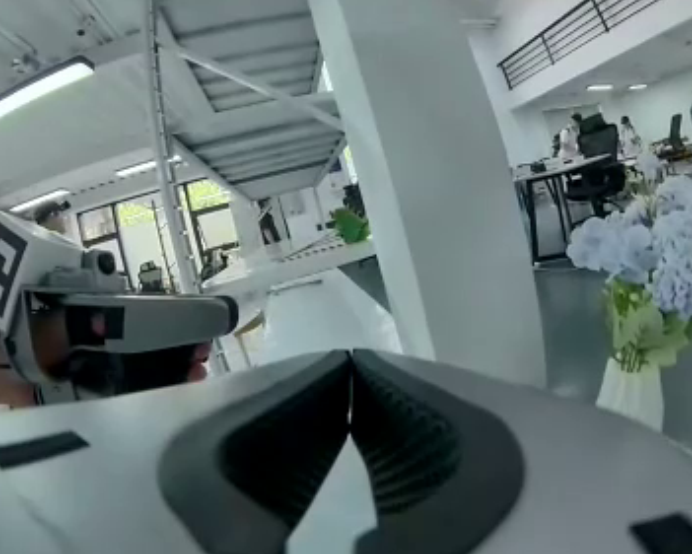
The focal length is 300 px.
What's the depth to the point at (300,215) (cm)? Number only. 491.2
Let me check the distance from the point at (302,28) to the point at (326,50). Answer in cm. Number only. 49.9
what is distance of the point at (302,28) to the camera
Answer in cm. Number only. 83.2
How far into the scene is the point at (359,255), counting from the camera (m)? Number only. 0.755
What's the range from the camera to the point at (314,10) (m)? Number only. 0.521
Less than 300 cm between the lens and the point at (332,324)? yep
